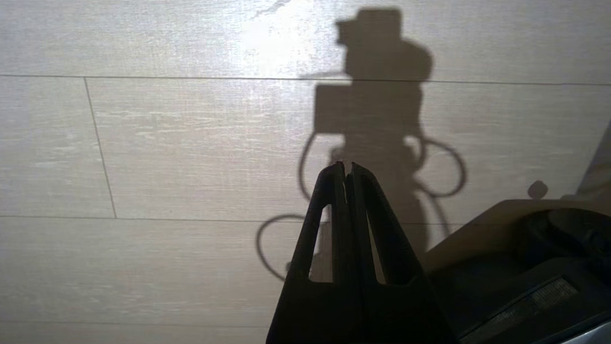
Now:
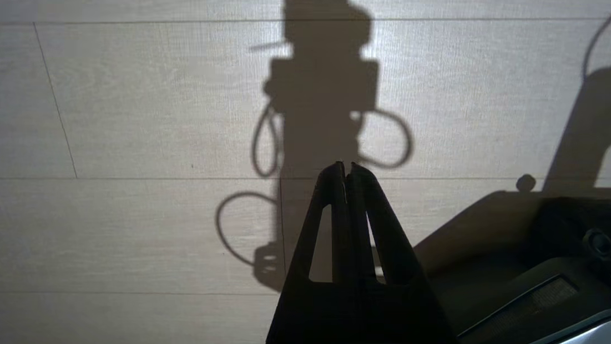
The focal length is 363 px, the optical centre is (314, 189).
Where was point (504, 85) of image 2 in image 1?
out of view
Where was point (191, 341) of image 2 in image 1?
[25, 273]
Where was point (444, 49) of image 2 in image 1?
out of view
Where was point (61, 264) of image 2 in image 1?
out of view
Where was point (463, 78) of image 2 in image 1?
out of view
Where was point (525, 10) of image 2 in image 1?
out of view
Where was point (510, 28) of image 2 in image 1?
out of view
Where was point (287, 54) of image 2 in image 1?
out of view
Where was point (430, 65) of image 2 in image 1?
out of view
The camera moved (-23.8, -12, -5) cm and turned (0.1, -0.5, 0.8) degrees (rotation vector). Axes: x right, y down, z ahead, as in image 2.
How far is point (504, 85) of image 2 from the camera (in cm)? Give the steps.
Same point in image 1: out of view, so can't triangulate
Estimated depth ~ 44.9 cm
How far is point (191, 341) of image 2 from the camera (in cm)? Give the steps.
Same point in image 1: (25, 273)
Lens distortion: small
Without the rotation = (25, 273) rotated by (-0.1, 0.5, -0.8) degrees = (31, 277)
Disparity in x = 31 - 191 = -160 px
Pixels from centre = 31 - 314 = -283 px
Depth = (focal length * move right - pixels from centre * move ahead) / disparity = (363 * (-23.8) - (-283) * (-5)) / (-160) = (-8639.4 - 1415) / (-160) = -10054.4 / (-160) = 62.8 cm
